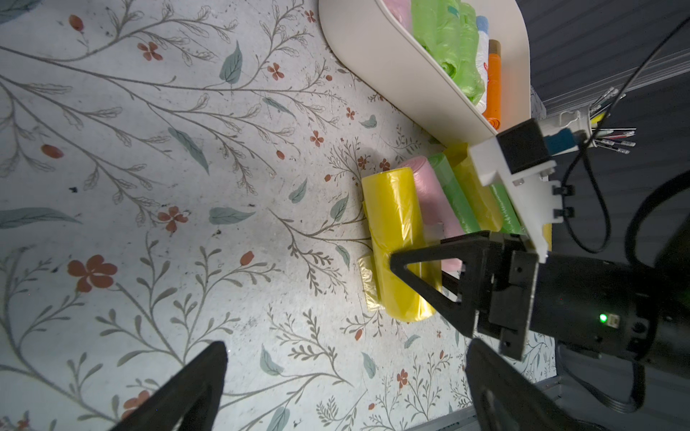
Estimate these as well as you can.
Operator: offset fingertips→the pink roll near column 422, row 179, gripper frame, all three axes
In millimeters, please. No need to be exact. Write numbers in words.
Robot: Eighty-one millimetres right, seven millimetres up, one hundred seventy-six millimetres forward.
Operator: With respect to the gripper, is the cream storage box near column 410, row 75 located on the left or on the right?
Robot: Right.
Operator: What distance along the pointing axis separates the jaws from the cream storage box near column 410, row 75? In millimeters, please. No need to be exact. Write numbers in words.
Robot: Two hundred fourteen millimetres.
